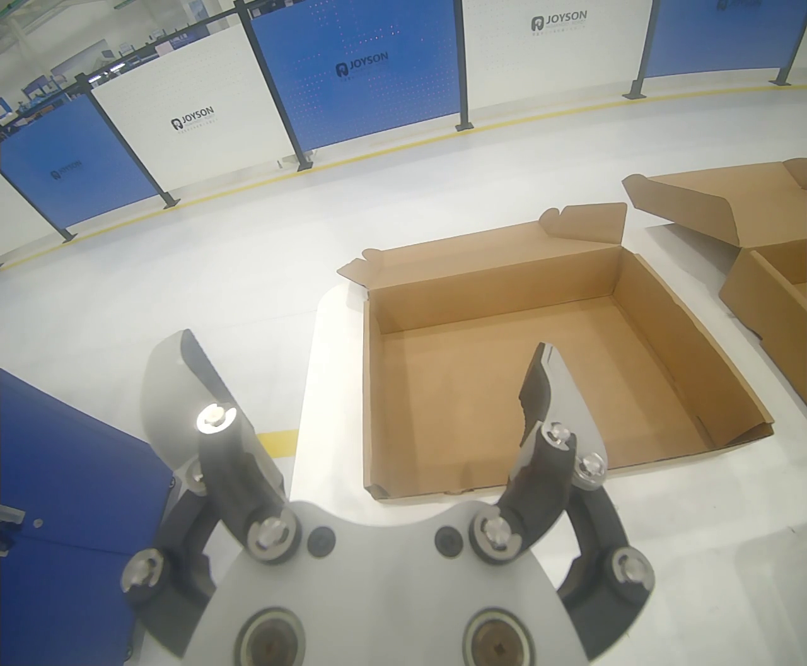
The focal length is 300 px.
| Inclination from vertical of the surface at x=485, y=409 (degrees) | 89 |
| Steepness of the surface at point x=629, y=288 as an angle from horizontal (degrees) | 88 |
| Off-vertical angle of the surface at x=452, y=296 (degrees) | 19 |
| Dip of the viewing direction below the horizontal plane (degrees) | 50 |
